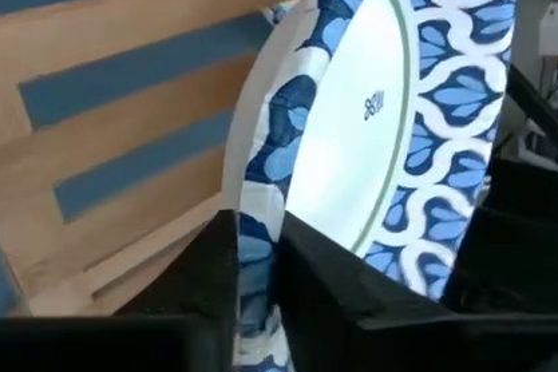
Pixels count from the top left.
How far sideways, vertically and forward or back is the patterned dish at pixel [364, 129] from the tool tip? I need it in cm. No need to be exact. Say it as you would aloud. Five centimetres to the right, zero centimetres up and eight centimetres forward
